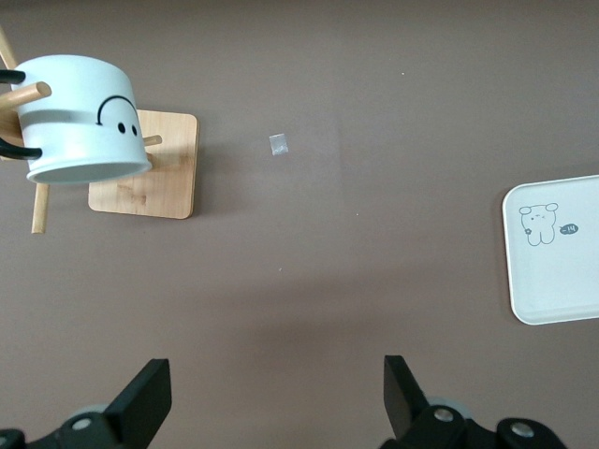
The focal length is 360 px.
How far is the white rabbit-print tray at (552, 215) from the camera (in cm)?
55.9
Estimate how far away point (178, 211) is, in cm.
55.6
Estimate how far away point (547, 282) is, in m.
0.559
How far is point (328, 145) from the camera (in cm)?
55.5
